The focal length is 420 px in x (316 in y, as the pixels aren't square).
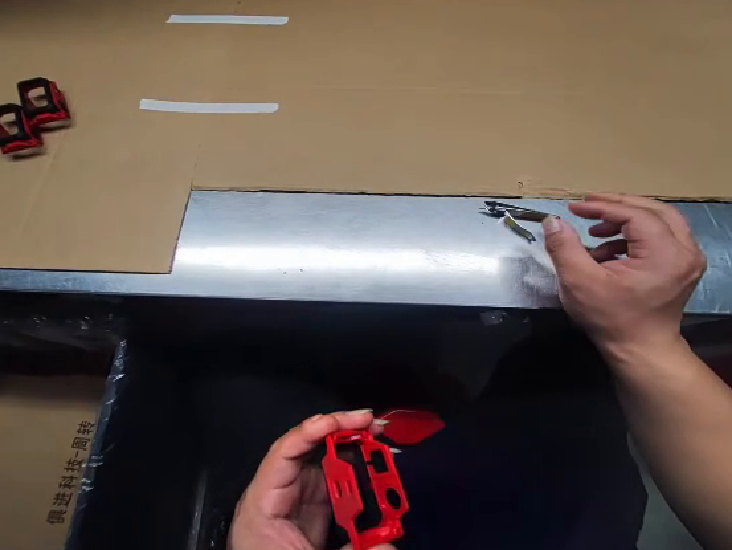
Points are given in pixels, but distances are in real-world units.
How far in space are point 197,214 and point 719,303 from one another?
16.45 inches

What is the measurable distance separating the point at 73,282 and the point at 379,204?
26.4 cm

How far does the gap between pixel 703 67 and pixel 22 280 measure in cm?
65.5

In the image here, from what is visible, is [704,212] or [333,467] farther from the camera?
[704,212]

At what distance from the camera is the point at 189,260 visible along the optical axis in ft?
1.087

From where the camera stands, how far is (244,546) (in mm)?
201

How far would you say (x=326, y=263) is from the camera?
33.1 centimetres

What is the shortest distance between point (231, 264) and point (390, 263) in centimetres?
12.8

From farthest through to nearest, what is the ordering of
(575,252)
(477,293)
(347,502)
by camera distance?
1. (477,293)
2. (575,252)
3. (347,502)

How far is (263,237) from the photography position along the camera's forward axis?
0.338 meters

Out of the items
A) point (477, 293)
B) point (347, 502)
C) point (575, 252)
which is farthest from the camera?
point (477, 293)

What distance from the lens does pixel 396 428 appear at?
55.1 cm

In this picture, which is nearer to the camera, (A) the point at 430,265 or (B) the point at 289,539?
(B) the point at 289,539

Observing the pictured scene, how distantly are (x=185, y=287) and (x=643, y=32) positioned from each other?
533 millimetres

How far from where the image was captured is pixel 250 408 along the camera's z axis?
0.510m

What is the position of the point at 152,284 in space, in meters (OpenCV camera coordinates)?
(-0.172, 0.010, 0.327)

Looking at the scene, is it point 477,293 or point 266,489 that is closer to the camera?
point 266,489

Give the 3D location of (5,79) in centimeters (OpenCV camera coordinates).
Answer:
(-35.2, -25.4, 39.1)

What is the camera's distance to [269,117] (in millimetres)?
384

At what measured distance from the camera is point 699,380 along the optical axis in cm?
26.3

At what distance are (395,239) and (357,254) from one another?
0.035 metres

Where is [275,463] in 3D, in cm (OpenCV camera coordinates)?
(-4.7, 13.0, 21.4)

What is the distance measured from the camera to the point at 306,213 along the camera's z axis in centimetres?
34.8
